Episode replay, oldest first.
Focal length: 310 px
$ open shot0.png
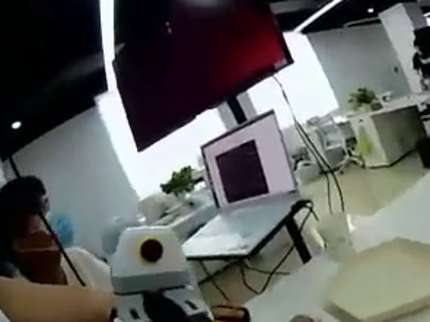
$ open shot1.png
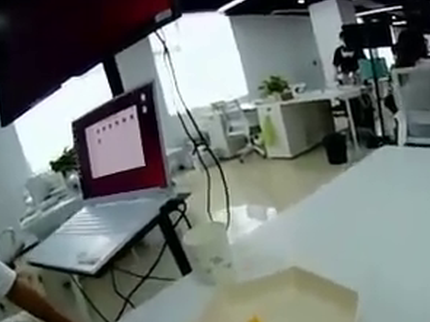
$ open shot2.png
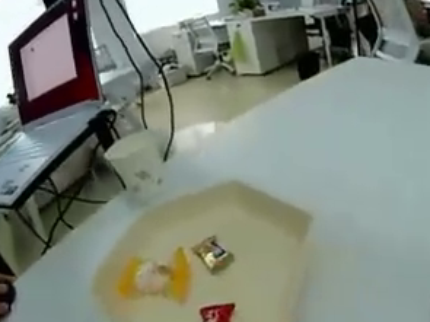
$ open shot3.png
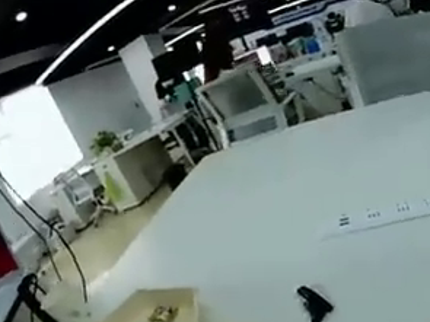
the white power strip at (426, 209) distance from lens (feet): 1
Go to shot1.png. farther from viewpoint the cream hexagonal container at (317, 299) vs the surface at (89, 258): surface at (89, 258)
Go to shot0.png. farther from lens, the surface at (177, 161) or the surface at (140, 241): surface at (177, 161)
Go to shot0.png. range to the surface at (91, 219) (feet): 14
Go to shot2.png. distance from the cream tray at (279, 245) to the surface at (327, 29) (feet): 13
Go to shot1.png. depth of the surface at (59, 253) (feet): 2
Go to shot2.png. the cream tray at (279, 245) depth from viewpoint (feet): 1
